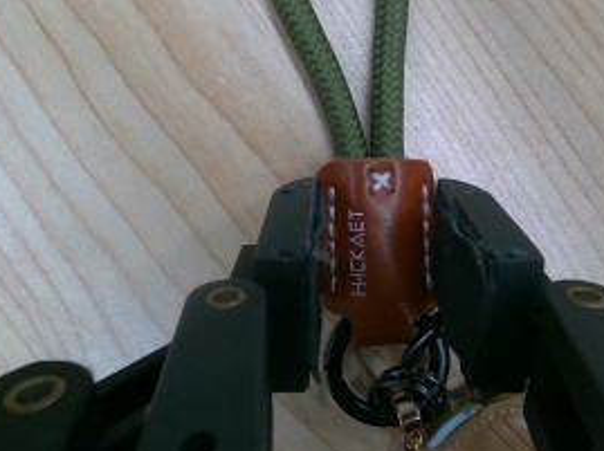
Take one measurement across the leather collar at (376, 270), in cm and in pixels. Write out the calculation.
Real span ≈ 3.4 cm
Edge pixels: (376, 158), (376, 344)
Span in the image = 344 - 158 = 186 px
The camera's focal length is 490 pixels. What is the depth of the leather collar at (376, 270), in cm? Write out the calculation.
Distance from the camera = focal length × real span / span in the image = 490 × 3.4 / 186 = 9.0 cm
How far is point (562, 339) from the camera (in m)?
0.063
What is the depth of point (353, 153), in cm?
9.1
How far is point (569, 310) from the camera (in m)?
0.067
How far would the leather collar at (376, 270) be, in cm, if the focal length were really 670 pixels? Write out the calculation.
Distance from the camera = focal length × real span / span in the image = 670 × 3.4 / 186 = 12.2 cm
